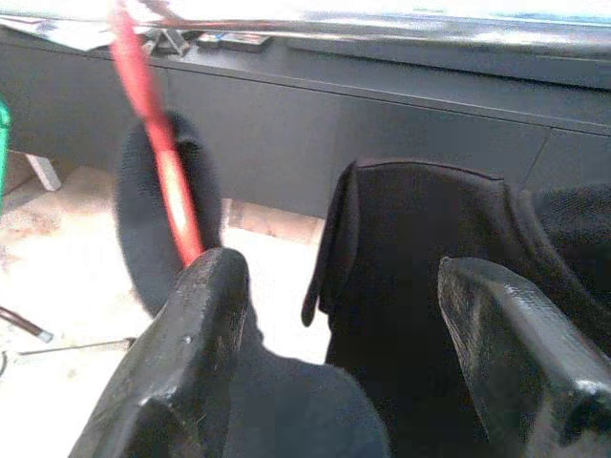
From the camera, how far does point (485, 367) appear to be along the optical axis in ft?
0.250

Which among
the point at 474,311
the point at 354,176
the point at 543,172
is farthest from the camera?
the point at 543,172

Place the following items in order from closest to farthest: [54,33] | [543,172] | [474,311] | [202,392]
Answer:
[202,392], [474,311], [543,172], [54,33]

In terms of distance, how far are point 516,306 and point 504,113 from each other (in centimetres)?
73.3

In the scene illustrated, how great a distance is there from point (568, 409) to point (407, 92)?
74.9cm

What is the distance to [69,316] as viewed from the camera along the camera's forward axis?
3.210ft

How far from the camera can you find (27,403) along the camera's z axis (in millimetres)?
826

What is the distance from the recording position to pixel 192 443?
0.193ft

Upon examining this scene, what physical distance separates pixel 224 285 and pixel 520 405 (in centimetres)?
5.7

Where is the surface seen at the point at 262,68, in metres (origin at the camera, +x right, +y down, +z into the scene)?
(-0.099, -0.335, 0.790)

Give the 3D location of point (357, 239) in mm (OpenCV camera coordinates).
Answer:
(36, 6, 290)

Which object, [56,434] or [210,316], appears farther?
[56,434]

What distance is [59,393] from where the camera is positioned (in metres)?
0.842

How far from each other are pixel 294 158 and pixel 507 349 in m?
0.828

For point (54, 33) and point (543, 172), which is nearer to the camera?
point (543, 172)

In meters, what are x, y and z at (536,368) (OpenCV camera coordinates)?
(0.036, 0.022, 0.061)

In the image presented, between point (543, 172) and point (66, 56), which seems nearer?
point (543, 172)

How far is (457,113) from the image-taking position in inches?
27.99

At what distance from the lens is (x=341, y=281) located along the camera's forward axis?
0.312 metres

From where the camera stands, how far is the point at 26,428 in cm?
79.2

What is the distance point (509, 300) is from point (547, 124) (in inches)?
29.40

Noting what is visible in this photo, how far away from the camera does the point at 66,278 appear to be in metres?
1.067

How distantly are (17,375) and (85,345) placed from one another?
0.142 metres
